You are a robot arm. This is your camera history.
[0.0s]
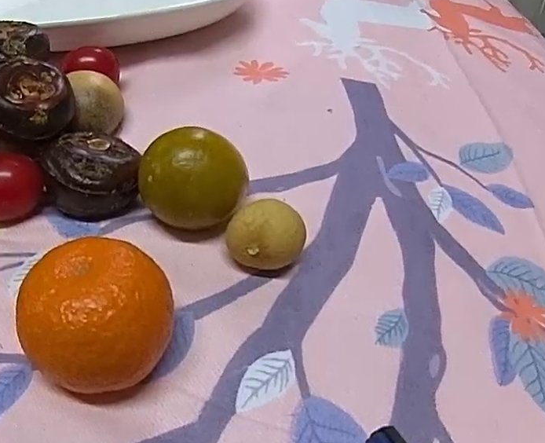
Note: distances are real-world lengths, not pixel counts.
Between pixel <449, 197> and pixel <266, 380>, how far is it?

roughly 13.9 centimeters

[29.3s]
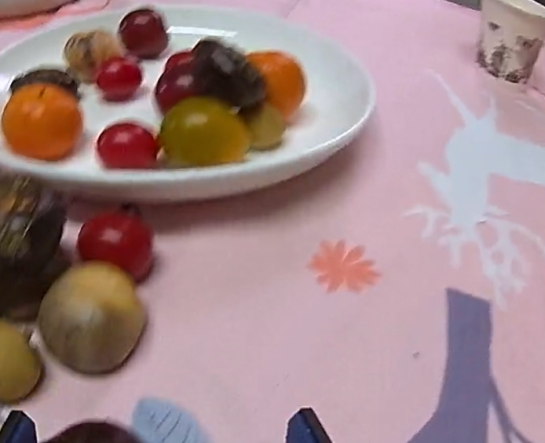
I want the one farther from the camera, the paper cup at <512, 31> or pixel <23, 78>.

the paper cup at <512, 31>

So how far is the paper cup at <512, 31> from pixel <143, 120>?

roughly 31.7 centimeters

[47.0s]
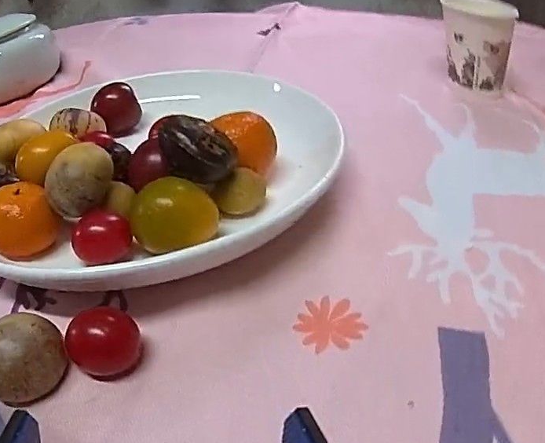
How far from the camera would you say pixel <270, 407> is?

roughly 18.0 centimeters

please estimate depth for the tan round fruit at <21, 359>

roughly 17.2 centimeters

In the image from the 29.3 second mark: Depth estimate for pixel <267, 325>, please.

roughly 19.0 centimeters

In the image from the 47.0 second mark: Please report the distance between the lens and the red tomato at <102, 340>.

roughly 18.2 centimeters

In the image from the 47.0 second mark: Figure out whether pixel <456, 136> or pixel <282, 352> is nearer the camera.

pixel <282, 352>

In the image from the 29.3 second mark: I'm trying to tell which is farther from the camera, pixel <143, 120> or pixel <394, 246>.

pixel <143, 120>

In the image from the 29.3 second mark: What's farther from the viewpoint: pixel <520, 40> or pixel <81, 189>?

pixel <520, 40>

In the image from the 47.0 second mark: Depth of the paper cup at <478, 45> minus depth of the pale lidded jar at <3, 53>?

roughly -7.3 centimeters

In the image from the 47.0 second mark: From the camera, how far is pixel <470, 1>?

roughly 39.2 centimeters

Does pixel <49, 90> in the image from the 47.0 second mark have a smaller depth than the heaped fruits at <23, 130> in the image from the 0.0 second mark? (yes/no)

no

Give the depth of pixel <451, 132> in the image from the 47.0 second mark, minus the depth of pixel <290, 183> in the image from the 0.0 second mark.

12.8 centimeters

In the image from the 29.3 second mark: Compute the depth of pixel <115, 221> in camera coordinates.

roughly 19.0 centimeters

